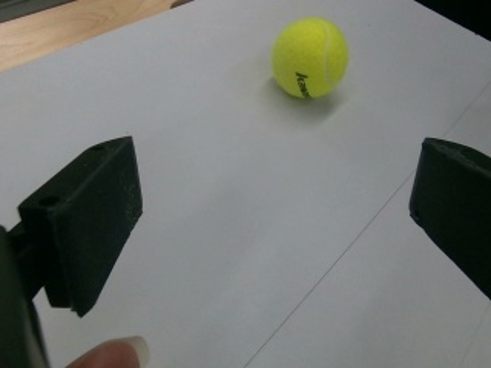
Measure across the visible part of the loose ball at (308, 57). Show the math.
True span ≈ 6.2 cm
Edges: (272, 57), (347, 57)
Span in pixels = 347 − 272 = 75 px
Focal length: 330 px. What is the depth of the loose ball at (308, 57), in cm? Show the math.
Depth = focal length × true span / span in pixels = 330 × 6.2 / 75 = 27.3 cm
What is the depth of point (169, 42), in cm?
33.1
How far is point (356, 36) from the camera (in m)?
0.385
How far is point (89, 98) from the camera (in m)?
0.274
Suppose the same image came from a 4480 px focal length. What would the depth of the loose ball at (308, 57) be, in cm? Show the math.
Depth = focal length × true span / span in pixels = 4480 × 6.2 / 75 = 370.3 cm
